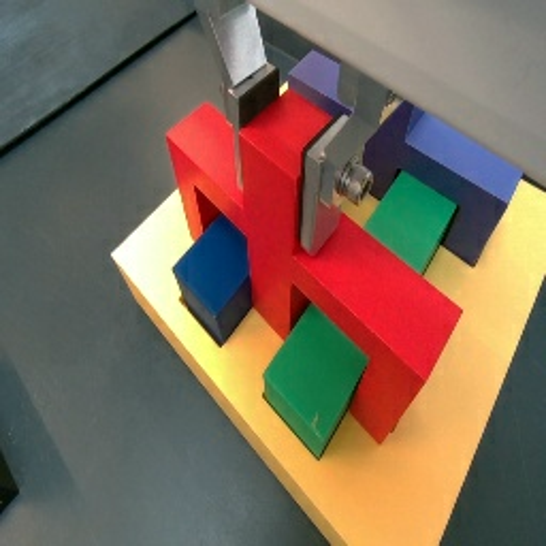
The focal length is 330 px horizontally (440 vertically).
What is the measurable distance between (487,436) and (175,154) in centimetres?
24.3

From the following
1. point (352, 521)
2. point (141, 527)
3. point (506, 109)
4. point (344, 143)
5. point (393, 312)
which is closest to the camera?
point (506, 109)

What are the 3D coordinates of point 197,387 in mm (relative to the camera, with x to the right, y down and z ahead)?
(-52, 64, 247)

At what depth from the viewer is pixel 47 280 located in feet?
0.959

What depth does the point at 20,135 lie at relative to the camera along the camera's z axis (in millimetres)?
370

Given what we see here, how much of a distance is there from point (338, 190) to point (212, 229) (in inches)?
4.19

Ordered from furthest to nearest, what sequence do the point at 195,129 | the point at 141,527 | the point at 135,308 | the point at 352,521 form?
the point at 135,308, the point at 141,527, the point at 195,129, the point at 352,521

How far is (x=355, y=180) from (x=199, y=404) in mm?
181

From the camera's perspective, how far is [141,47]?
17.20 inches

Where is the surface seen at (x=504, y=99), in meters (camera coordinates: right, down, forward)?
(0.043, -0.024, 0.060)

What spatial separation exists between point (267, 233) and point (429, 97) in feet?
0.294

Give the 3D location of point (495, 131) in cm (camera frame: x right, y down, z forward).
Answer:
(4.4, -2.0, 6.3)

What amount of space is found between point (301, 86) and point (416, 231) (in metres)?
0.115

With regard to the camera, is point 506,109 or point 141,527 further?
point 141,527

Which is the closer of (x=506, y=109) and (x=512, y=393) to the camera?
(x=506, y=109)

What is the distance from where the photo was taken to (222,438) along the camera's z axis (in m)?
0.230

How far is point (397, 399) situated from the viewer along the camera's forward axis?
138 millimetres

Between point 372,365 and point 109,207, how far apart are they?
0.926ft

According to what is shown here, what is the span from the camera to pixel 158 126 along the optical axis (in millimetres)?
373

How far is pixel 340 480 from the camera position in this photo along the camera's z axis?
16.6cm

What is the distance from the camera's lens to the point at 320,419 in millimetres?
152

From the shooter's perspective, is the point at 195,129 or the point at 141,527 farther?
the point at 141,527

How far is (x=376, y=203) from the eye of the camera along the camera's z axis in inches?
9.49
